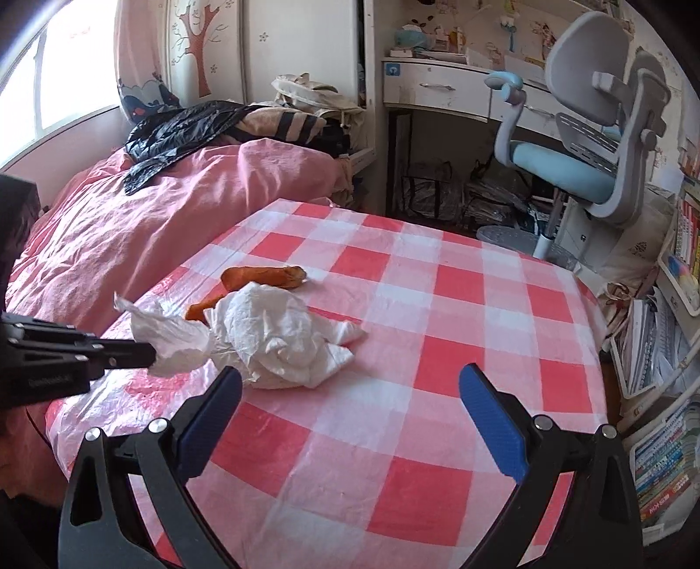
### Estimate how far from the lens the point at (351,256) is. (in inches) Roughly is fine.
12 in

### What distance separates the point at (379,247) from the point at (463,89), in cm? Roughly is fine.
87 cm

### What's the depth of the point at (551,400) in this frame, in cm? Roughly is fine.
16 cm

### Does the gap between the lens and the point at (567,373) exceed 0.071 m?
Yep

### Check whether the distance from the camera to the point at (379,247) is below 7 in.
Nope

